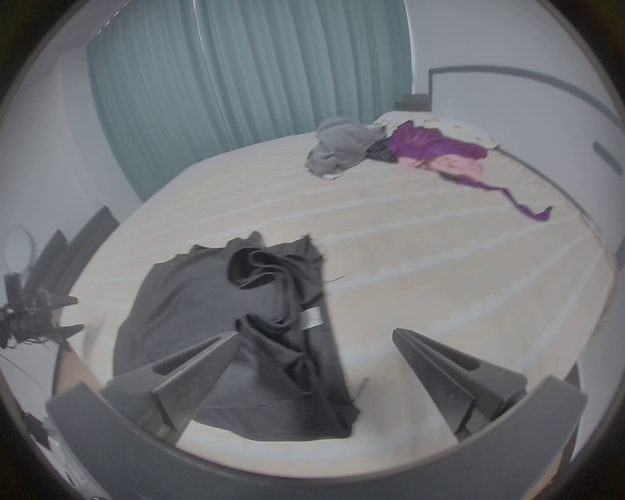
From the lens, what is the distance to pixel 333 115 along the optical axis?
47.61 inches

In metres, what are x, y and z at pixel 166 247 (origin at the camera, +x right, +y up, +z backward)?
(-0.329, 0.007, -0.309)

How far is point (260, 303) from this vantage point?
15.8 centimetres

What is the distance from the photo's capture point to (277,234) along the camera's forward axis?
0.861 feet

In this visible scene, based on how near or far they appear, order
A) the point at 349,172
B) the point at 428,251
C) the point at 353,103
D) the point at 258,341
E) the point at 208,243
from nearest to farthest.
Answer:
the point at 258,341, the point at 428,251, the point at 208,243, the point at 349,172, the point at 353,103

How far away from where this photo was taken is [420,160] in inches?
14.24

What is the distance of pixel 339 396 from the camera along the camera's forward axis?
101mm

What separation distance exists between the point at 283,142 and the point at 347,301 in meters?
1.022

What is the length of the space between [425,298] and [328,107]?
5.291ft

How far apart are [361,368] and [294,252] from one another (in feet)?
0.448

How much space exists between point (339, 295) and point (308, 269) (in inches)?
1.72

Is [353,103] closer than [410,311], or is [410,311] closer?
[410,311]

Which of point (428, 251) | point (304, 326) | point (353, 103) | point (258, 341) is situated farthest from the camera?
point (353, 103)

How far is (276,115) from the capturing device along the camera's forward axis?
1.193 metres

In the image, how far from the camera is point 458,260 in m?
0.171

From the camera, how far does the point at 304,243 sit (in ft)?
0.667

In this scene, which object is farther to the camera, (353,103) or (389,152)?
(353,103)

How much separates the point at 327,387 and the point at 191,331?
0.149m

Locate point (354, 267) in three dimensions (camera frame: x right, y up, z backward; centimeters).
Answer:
(5.1, -1.9, -19.7)

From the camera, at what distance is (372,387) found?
10.7 cm

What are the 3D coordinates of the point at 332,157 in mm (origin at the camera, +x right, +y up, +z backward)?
(48, 216, -358)

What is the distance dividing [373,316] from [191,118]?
1.989m
